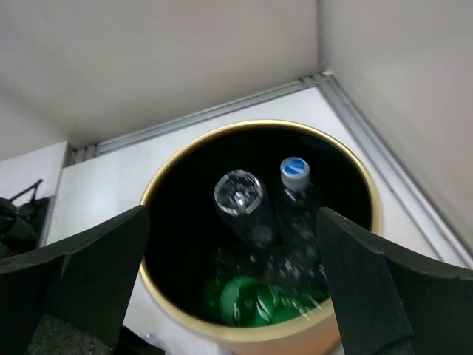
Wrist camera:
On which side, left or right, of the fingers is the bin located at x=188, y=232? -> left
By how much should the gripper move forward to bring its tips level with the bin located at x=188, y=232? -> about 97mm
